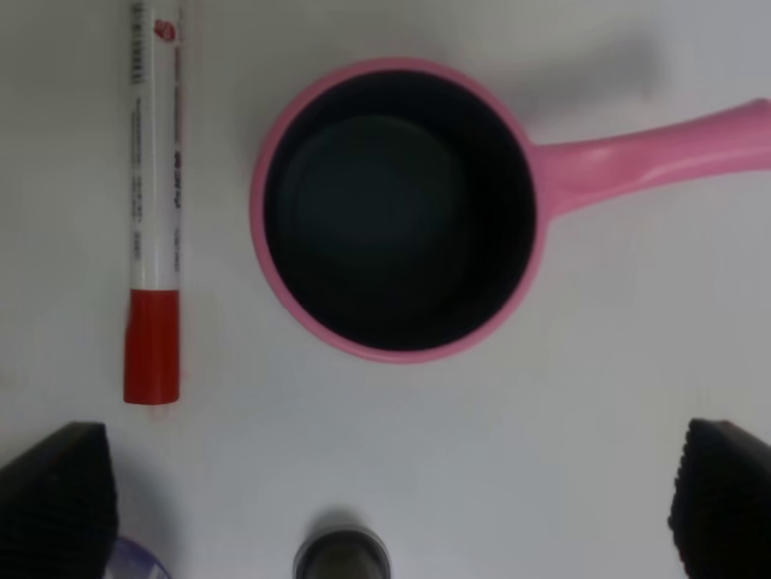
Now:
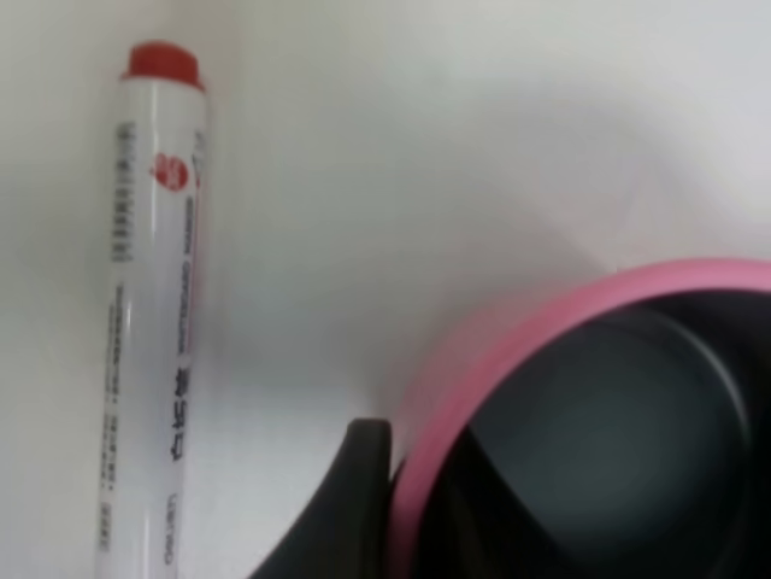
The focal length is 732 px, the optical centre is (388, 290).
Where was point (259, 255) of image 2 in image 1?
[219, 87]
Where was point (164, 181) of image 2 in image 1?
[162, 36]
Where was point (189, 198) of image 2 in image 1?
[176, 48]
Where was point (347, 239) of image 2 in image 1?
[273, 78]
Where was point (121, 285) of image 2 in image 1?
[139, 98]
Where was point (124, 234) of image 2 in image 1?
[140, 68]
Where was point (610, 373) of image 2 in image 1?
[433, 158]
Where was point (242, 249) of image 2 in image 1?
[209, 83]
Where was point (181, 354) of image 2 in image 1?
[176, 142]
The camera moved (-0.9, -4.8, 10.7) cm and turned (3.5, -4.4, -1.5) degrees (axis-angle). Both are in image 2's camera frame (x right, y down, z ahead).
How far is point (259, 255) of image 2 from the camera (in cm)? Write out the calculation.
Same point in image 1: (219, 87)
Lens distortion: small
Without the rotation = (219, 87) rotated by (-3.5, 4.4, 1.5) degrees = (284, 133)
Parallax in y = 133 − 255 = -122 px
Pixels from centre = 133 − 290 = -157 px
Depth = (focal length × move down − pixels from centre × move ahead) ÷ parallax = (732 × (-4.8) − (-157) × 10.7) ÷ (-122) = (-3513.6 − (-1679.9)) ÷ (-122) = -1833.7 ÷ (-122) = 15.0 cm
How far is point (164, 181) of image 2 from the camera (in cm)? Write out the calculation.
Same point in image 1: (162, 36)
Lens distortion: small
Without the rotation = (162, 36) rotated by (-3.5, 4.4, 1.5) degrees = (232, 85)
Parallax in y = 85 − 181 = -96 px
Pixels from centre = 85 − 290 = -205 px
Depth = (focal length × move down − pixels from centre × move ahead) ÷ parallax = (732 × (-4.8) − (-205) × 10.7) ÷ (-96) = (-3513.6 − (-2193.5)) ÷ (-96) = -1320.1 ÷ (-96) = 13.8 cm
